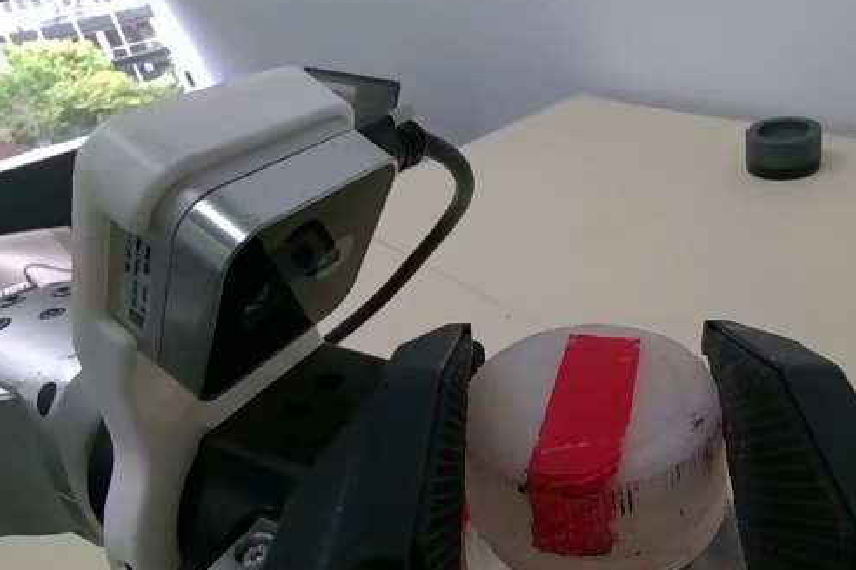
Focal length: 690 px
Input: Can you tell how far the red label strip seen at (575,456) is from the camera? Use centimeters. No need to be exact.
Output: Approximately 8 centimeters.
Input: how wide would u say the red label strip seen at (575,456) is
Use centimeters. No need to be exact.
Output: Approximately 1 centimeter.
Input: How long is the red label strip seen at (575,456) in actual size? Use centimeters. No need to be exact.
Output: Approximately 3 centimeters.
